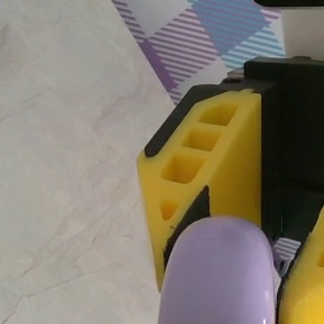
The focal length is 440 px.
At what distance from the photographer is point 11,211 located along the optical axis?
13.81 inches

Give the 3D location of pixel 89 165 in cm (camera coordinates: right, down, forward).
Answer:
(-7.1, 0.4, 44.8)

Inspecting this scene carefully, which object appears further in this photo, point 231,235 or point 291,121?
point 291,121

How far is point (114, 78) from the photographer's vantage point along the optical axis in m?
0.56

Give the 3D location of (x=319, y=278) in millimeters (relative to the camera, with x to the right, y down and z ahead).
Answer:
(30, 22, 81)

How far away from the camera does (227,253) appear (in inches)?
2.79

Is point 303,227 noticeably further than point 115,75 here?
No

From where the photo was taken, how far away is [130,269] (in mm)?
421

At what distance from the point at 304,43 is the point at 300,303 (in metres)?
0.11

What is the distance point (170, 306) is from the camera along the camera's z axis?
0.225ft

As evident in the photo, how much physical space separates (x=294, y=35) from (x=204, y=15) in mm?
564

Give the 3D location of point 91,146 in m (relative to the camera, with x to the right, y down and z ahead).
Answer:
(-0.071, -0.015, 0.465)

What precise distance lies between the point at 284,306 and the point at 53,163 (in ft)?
1.16

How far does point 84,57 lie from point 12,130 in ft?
0.57

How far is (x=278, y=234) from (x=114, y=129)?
365mm

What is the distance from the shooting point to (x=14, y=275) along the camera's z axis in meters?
0.32

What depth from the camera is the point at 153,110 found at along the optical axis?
60.7cm

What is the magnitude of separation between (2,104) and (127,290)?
0.20m

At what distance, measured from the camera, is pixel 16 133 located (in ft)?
1.29

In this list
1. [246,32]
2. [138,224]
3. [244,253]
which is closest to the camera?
[244,253]

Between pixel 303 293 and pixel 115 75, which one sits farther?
pixel 115 75

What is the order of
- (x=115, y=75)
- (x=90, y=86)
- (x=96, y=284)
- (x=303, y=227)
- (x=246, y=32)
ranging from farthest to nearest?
1. (x=246, y=32)
2. (x=115, y=75)
3. (x=90, y=86)
4. (x=96, y=284)
5. (x=303, y=227)

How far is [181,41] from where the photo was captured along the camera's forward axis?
2.354 feet
